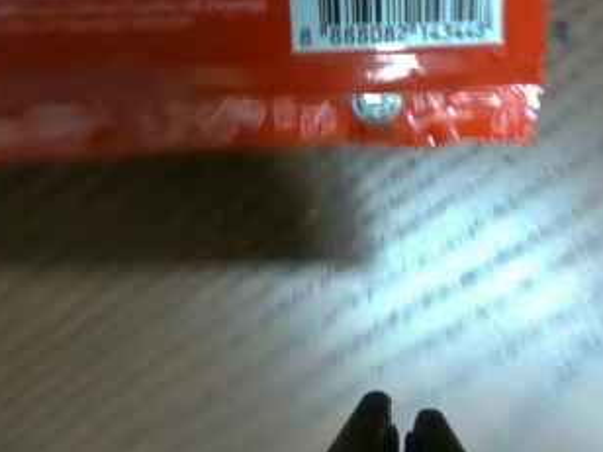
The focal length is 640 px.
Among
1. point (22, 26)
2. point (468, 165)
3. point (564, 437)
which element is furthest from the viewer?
point (564, 437)

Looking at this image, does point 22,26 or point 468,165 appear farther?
point 468,165

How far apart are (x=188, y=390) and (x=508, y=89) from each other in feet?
0.272

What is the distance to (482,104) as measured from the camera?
0.096 metres

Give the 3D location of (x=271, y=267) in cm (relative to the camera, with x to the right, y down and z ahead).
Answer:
(-0.5, 0.7, 11.8)

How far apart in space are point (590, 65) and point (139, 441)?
112 mm

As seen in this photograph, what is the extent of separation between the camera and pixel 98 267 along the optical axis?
11.7 cm

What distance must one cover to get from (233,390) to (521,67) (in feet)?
0.268

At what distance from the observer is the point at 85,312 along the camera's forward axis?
0.397 feet

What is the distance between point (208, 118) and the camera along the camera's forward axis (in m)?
0.096

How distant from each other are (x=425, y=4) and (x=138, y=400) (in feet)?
0.299

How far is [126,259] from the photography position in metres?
0.117

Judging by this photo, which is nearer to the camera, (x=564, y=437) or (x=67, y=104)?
(x=67, y=104)

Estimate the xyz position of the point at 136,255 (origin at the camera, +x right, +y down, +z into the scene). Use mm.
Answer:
(-28, 5, 117)

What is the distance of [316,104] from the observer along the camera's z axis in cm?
9.5

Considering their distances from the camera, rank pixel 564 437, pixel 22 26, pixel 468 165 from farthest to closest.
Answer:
1. pixel 564 437
2. pixel 468 165
3. pixel 22 26

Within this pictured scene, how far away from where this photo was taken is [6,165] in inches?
4.31

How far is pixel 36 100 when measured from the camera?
95mm

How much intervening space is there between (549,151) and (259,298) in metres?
0.060

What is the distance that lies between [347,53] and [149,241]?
49 millimetres

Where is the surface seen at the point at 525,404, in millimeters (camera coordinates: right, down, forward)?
(49, 39, 134)

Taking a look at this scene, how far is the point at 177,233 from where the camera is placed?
0.378 feet

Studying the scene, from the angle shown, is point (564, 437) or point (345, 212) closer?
point (345, 212)
